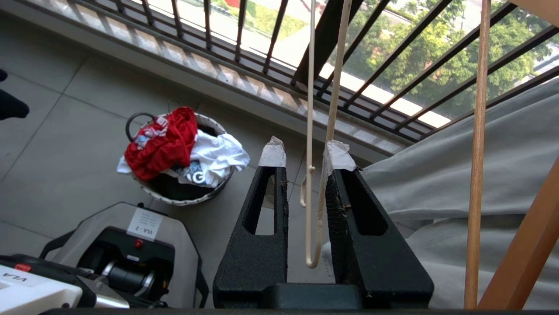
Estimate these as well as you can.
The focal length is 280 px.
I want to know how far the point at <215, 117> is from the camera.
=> Maybe 143.4 cm.
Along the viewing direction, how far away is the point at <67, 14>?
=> I'd estimate 114.9 cm.
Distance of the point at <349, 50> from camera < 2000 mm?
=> yes
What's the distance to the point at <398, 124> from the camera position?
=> The point at <398, 124> sits about 122.3 cm away.
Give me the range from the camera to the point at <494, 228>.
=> Approximately 44.4 cm.
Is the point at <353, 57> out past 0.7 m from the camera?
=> yes
